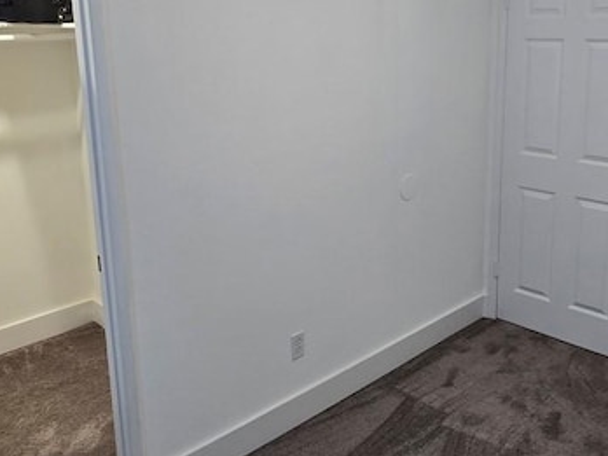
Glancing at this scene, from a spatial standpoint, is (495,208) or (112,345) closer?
(112,345)

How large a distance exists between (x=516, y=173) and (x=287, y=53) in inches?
65.2

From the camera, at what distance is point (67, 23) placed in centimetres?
307

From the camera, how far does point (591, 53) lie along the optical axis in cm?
311

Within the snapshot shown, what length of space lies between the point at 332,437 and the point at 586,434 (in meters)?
1.07

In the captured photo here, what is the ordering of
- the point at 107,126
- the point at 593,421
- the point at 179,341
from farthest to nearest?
the point at 593,421, the point at 179,341, the point at 107,126

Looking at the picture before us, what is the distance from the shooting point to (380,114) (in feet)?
9.78

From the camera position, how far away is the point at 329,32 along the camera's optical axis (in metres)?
2.65

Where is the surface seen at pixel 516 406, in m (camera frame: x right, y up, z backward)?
(0.96, -0.80, -3.08)

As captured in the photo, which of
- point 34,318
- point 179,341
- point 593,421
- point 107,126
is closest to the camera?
point 107,126

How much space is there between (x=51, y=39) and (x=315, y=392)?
6.66 ft

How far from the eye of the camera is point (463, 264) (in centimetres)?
372

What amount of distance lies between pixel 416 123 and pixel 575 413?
1494 millimetres

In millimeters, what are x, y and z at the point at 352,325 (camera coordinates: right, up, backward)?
(226, -449, -3152)

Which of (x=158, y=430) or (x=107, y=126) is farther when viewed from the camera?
(x=158, y=430)

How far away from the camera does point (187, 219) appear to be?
2394mm

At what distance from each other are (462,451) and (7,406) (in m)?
2.03

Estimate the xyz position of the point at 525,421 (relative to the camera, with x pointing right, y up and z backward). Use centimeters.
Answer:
(96, -84, -296)

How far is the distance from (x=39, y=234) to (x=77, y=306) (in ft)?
1.62

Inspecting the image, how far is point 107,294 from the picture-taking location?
230cm

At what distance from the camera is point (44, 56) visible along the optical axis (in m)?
3.39

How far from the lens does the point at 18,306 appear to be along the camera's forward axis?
363 centimetres

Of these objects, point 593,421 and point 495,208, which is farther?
point 495,208
